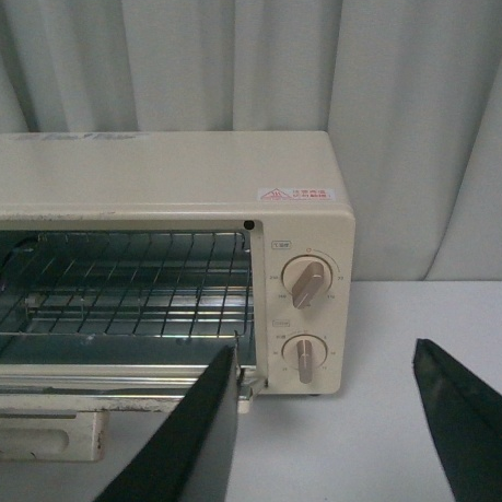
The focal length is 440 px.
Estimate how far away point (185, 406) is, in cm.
7.8
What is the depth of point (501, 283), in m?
0.57
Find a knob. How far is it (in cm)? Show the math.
Pixel: (304, 282)
Edge pixels: (287, 289), (329, 268)
Apparent size = sqrt((329 - 287)^2 + (289 - 268)^2) = 47 px
Actual size: about 3.4 cm
Depth = focal length * actual size / apparent size = 440 * 3.4 / 47 = 31.8 cm
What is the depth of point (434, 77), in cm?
43.0
